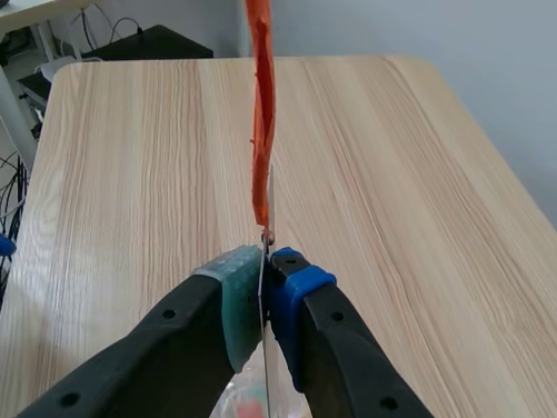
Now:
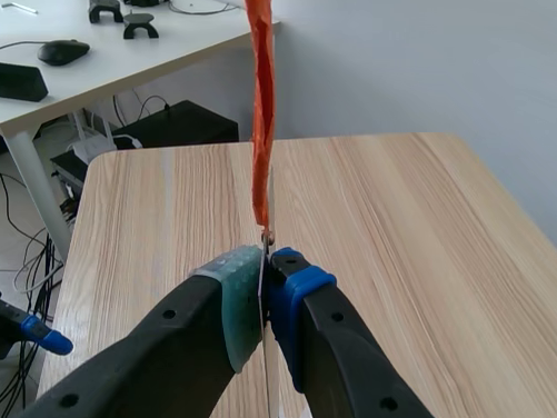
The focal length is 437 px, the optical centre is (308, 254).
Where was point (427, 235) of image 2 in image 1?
[387, 152]
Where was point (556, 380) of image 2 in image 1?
[491, 281]
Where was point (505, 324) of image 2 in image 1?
[451, 232]
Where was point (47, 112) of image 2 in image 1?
[8, 22]
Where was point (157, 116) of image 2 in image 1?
[129, 40]
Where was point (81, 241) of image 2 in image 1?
[49, 148]
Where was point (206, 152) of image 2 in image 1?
[174, 68]
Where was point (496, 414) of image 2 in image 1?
[434, 307]
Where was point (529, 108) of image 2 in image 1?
[501, 38]
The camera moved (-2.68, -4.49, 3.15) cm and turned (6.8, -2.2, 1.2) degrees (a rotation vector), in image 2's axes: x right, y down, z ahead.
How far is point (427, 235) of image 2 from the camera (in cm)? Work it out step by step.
In image 1: (387, 152)
Lens distortion: small
Corrected for the turn = (387, 152) rotated by (-6.8, 2.2, -1.2) degrees = (401, 203)
Disparity in y = 203 - 235 = -32 px
Pixels from centre = 203 - 254 = -51 px
Depth = (focal length * move down - pixels from centre * move ahead) / disparity = (437 * (-4.49) - (-51) * 3.15) / (-32) = (-1962.13 - (-160.65)) / (-32) = -1801.48 / (-32) = 56.3 cm
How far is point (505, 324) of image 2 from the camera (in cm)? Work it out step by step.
In image 1: (451, 232)
Lens distortion: small
Corrected for the turn = (451, 232) rotated by (-6.8, 2.2, -1.2) degrees = (470, 281)
Disparity in y = 281 - 324 = -43 px
Pixels from centre = 281 - 254 = 27 px
Depth = (focal length * move down - pixels from centre * move ahead) / disparity = (437 * (-4.49) - 27 * 3.15) / (-43) = (-1962.13 - 85.05) / (-43) = -2047.18 / (-43) = 47.6 cm
